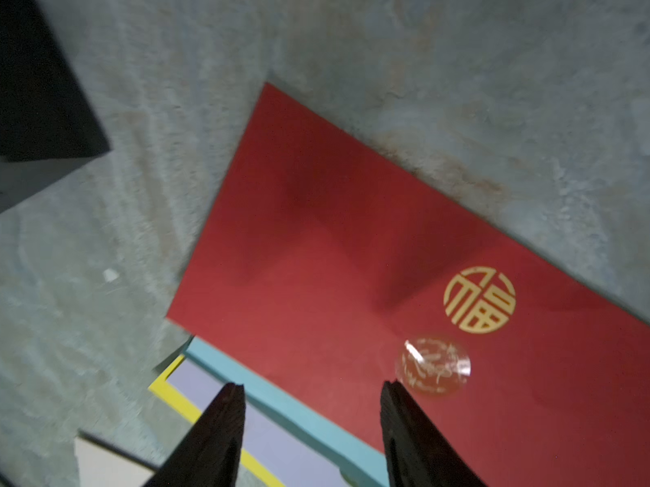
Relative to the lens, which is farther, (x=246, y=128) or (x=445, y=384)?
(x=445, y=384)

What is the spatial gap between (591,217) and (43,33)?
0.229m

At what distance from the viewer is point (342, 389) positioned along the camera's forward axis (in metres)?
0.147

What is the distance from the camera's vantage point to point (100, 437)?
19.7cm

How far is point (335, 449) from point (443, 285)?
11.2cm

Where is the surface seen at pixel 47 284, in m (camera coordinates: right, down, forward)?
(-0.169, 0.023, 0.155)

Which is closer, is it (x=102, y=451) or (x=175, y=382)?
(x=175, y=382)

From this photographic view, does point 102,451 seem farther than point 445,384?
Yes

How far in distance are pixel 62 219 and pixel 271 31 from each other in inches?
5.61

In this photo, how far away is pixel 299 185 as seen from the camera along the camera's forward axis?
0.117 meters

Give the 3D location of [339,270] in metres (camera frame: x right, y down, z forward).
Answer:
(0.007, 0.012, 0.128)

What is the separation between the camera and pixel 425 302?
126 mm

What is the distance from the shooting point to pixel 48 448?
0.693ft

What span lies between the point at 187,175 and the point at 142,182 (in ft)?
0.082

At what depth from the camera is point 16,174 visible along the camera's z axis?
0.106 m

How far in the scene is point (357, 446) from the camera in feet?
0.520

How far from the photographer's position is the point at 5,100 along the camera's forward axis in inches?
3.75

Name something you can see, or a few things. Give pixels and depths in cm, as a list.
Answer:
- red envelope [332,253]: 12.6 cm
